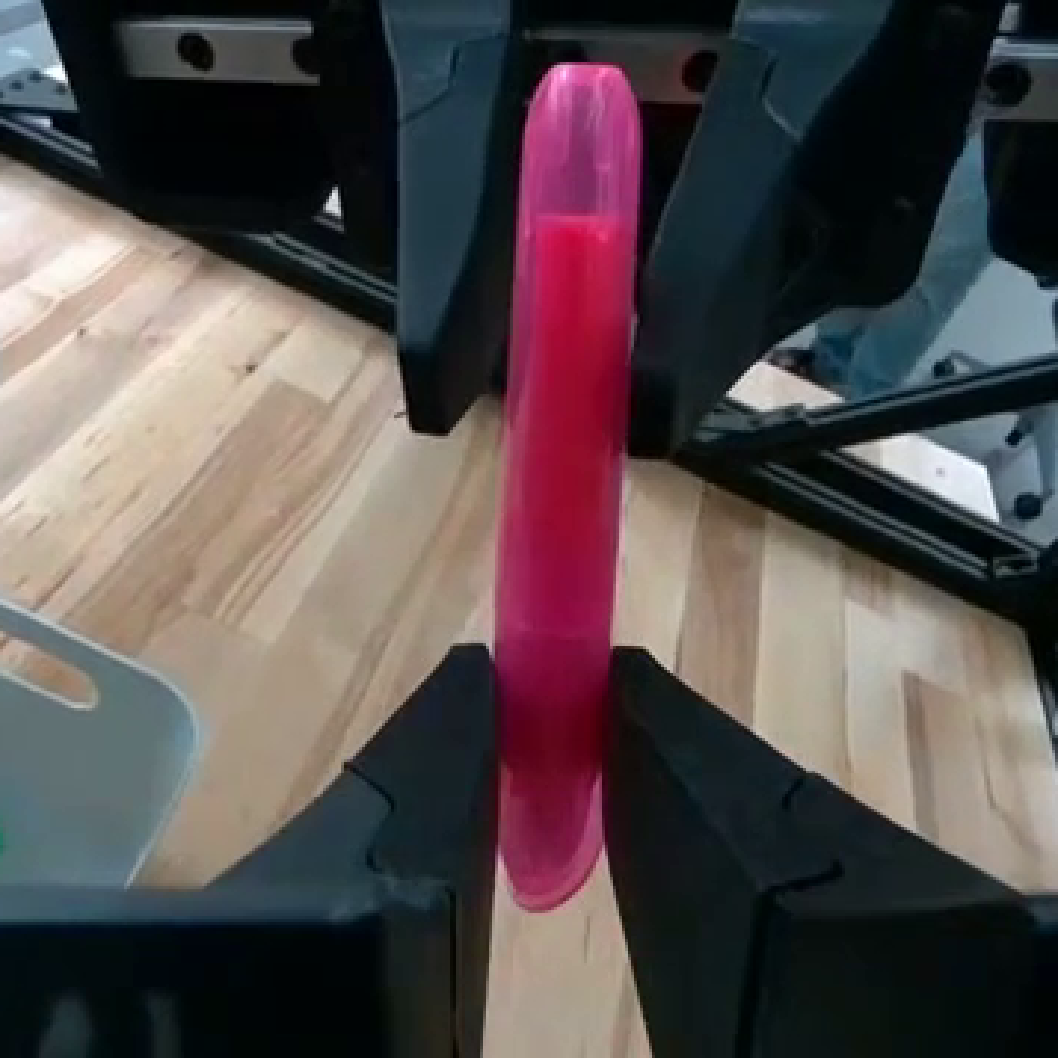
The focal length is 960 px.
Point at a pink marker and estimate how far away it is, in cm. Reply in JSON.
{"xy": [579, 179], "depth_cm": 8.3}
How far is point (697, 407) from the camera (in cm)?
9.4
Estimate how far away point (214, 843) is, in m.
0.34
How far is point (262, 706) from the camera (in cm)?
38.7
